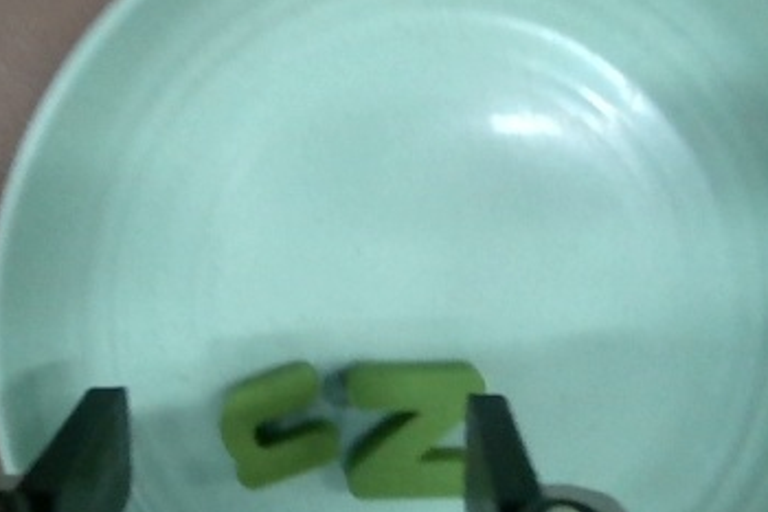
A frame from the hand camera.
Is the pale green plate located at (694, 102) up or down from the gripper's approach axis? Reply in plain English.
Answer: To aim directly at the pale green plate located at (694, 102), the end effector must shift, in its own frame, up.
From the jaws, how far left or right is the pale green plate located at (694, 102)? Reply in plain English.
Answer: Taken left-right from the claw, the pale green plate located at (694, 102) is located 90 millimetres to the right.
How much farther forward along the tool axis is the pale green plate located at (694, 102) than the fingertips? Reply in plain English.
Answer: The along-axis distance from the fingertips to the pale green plate located at (694, 102) works out to 39 millimetres.
